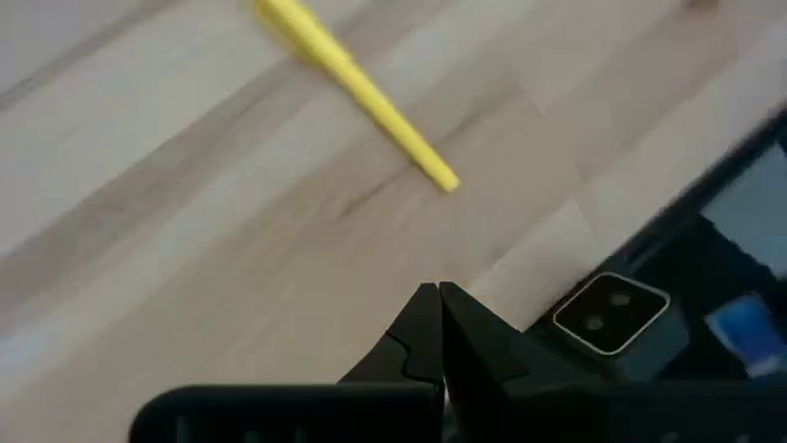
Q1. to point at the yellow pen at (304,36) how must the gripper move in left right and up down
(in cm)
A1. 4.9cm to the left and 7.4cm up, roughly.

Q2. Question for the scene: gripper goes 5cm ahead in its facing direction — is the yellow pen at (304,36) still beyond it? Write 1 for yes and 0 for no.
A2. 1

